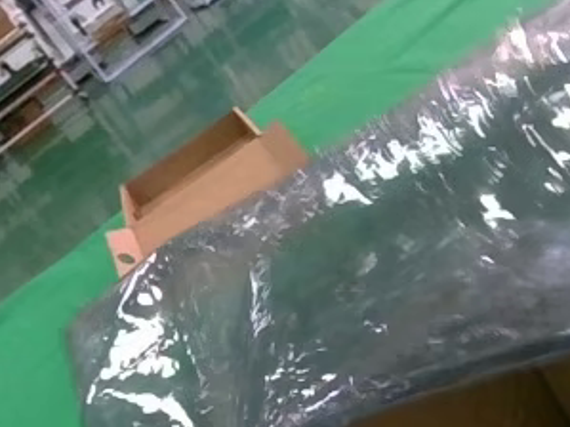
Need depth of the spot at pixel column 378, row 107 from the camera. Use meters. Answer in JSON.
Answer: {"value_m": 1.07}
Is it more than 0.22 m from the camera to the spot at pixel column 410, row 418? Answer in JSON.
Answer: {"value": true}
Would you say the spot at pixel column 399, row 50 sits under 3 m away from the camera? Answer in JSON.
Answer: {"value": true}
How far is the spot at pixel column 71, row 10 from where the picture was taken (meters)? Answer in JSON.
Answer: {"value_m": 6.95}
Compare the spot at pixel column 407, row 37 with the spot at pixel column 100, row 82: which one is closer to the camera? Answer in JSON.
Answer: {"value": "spot at pixel column 407, row 37"}
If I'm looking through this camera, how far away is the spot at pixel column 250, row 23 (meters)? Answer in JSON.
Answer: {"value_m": 5.57}
